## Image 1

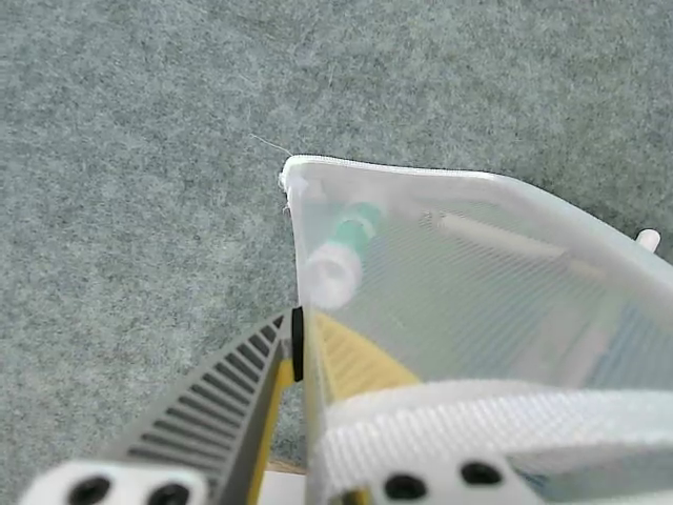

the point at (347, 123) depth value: 254 mm.
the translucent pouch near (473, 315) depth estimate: 197 mm.
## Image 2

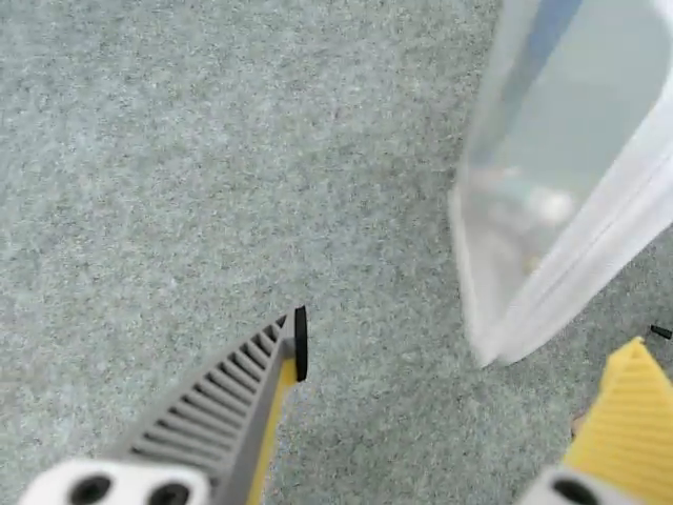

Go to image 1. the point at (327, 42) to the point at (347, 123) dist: 42 mm.
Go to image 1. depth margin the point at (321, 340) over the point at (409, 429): 28 mm.
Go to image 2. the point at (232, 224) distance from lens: 303 mm.
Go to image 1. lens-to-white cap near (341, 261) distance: 186 mm.
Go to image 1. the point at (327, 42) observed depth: 249 mm.
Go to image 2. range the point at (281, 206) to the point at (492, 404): 183 mm.
